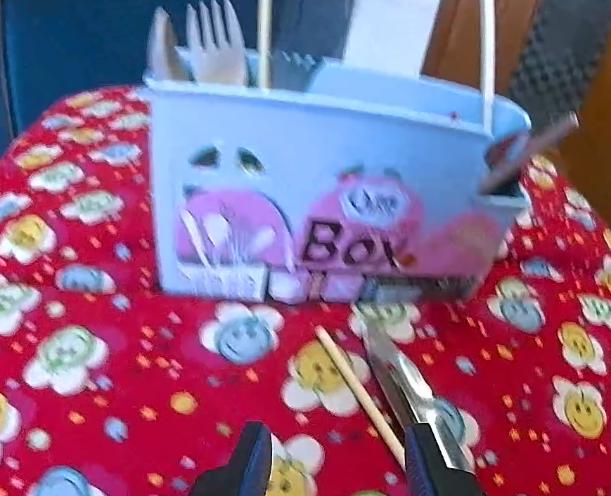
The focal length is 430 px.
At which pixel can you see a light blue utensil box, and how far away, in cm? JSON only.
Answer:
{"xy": [324, 192], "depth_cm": 18.5}

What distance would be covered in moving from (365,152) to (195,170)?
0.230 feet

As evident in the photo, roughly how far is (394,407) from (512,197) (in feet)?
0.434

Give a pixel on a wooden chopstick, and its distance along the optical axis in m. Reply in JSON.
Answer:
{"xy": [361, 389], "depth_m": 0.179}

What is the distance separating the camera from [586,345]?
0.731 ft

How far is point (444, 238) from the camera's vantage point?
212 mm

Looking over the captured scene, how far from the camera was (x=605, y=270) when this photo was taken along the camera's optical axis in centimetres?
31.4

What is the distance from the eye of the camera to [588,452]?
161mm

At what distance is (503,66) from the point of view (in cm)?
124.4

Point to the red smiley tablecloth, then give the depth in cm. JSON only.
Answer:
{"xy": [85, 403], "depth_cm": 16.0}

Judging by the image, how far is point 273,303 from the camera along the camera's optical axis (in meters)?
0.222

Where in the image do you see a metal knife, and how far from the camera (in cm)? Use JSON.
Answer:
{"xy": [408, 389], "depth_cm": 17.9}

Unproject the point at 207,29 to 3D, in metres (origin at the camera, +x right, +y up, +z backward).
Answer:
(-0.048, 0.107, -0.188)

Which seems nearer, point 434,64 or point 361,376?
point 361,376

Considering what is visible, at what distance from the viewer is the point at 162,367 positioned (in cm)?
18.0

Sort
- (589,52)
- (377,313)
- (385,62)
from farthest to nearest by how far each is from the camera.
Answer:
(385,62)
(589,52)
(377,313)

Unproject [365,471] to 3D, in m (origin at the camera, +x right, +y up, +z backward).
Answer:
(0.023, -0.086, -0.152)

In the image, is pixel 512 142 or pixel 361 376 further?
pixel 361 376

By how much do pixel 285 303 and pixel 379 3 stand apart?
1469 mm

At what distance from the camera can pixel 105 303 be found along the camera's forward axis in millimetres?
206

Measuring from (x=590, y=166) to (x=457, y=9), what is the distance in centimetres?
69.9
